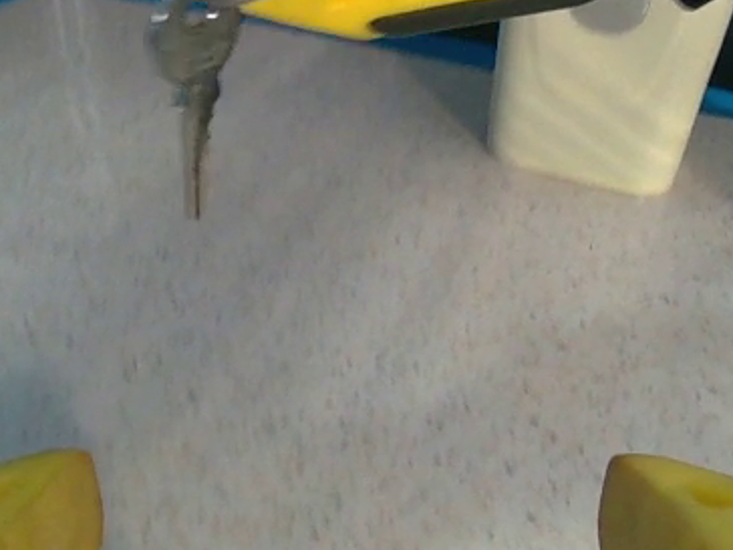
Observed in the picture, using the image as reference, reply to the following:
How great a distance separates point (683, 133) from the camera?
1.494 ft

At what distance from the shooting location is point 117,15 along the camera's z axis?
673mm

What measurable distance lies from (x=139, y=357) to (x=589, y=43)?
0.946 feet

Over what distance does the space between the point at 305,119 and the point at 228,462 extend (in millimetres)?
285

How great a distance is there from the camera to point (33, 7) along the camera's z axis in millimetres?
678

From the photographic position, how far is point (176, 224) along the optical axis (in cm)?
43.1

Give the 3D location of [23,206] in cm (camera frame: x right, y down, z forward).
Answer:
(-19.6, -3.9, 43.7)

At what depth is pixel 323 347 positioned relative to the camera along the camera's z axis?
364 millimetres

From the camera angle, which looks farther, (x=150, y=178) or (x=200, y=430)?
(x=150, y=178)

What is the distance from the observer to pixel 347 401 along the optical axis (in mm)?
339

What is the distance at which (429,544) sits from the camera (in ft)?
0.950

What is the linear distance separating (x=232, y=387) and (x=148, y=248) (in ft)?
0.367

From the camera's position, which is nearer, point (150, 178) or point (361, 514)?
point (361, 514)

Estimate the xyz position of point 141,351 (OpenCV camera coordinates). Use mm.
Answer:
(-102, 34, 355)

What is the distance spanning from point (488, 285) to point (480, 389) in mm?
73

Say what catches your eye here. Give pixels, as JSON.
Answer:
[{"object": "key", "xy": [192, 121]}]

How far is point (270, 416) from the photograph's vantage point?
1.085 ft

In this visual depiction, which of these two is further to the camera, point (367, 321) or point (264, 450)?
point (367, 321)
